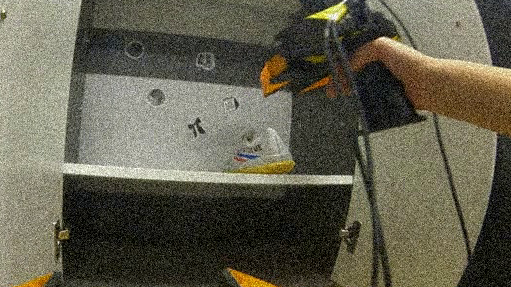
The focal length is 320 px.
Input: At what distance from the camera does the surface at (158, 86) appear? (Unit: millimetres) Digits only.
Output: 621
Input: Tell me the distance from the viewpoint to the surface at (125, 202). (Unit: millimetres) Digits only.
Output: 582
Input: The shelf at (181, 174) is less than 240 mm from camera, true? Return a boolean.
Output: False
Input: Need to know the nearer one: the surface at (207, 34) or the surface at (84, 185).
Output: surface at (84, 185)
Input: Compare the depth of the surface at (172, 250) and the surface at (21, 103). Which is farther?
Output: surface at (172, 250)
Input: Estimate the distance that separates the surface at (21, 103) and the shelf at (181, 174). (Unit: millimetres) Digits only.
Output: 226
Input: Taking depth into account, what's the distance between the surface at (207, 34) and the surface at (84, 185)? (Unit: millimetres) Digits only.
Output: 454
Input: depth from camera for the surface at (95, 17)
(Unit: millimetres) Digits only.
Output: 552
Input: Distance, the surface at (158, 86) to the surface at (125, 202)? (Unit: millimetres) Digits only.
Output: 285
